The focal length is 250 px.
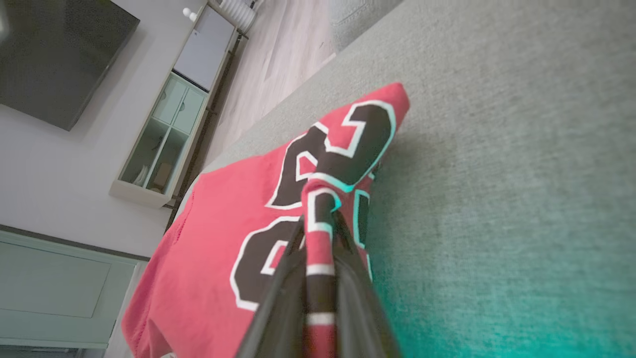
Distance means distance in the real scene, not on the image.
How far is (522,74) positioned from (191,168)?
2390 mm

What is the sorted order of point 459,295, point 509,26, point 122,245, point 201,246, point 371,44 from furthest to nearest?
1. point 122,245
2. point 371,44
3. point 201,246
4. point 509,26
5. point 459,295

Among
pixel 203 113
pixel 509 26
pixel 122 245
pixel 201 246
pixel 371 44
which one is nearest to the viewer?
pixel 509 26

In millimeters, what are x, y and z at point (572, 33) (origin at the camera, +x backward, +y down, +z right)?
(-81, -59, 91)

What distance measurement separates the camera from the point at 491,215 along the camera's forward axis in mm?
81

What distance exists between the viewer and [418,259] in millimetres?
93

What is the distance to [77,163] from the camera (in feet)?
5.570

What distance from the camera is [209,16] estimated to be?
7.470ft

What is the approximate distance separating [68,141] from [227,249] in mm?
2370

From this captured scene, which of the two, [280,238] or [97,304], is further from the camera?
[97,304]

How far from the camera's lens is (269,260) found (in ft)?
0.309

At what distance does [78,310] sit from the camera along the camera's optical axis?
213.9cm

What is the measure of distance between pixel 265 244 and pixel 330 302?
0.151ft

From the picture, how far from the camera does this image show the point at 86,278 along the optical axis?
219.1 centimetres

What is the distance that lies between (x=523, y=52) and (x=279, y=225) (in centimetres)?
12.1

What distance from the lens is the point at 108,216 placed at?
177.8 cm

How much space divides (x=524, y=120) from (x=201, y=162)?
2.291 metres

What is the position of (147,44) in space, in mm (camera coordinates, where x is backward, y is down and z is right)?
(-2158, -1396, -1552)

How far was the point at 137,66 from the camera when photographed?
2.068 meters

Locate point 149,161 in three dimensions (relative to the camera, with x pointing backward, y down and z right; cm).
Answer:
(-182.7, -28.0, -127.8)

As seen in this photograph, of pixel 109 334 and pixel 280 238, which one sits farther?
pixel 109 334

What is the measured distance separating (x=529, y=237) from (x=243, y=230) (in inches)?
4.61
